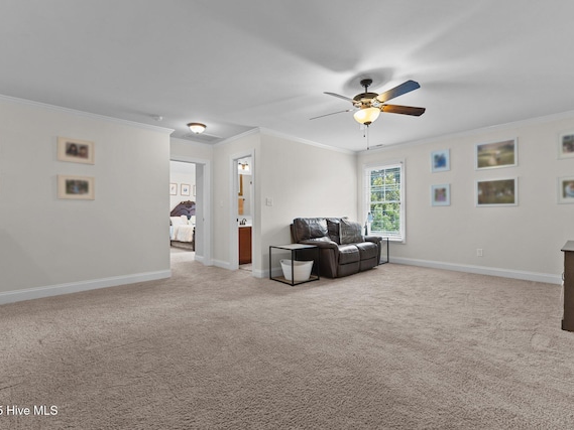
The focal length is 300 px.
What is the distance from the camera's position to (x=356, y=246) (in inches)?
202

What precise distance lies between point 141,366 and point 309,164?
4.49 metres

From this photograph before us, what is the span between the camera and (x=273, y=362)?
2125mm

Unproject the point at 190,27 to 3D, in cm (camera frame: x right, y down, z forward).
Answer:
(-74, -143, 232)

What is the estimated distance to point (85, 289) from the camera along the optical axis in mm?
4136

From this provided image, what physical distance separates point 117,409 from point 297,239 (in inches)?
153

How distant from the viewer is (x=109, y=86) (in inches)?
130

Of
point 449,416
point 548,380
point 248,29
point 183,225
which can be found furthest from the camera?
point 183,225

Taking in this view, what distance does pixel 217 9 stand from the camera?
83.3 inches

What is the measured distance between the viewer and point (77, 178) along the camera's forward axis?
13.5ft

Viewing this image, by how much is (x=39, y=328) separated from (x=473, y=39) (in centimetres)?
453

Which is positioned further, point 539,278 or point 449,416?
point 539,278

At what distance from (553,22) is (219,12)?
8.11 ft

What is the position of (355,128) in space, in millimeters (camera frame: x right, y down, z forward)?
(1130, -1427, 4971)

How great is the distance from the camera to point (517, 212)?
4711mm

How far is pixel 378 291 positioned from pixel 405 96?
8.20 ft

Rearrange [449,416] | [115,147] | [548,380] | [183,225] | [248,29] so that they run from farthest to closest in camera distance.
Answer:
[183,225] → [115,147] → [248,29] → [548,380] → [449,416]

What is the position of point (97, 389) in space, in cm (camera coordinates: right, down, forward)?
(-113, 104, 181)

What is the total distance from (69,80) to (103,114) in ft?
3.66

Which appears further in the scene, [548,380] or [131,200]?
[131,200]

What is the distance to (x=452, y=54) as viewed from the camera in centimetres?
270

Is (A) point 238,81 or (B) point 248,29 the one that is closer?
(B) point 248,29

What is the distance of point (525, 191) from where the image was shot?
182 inches
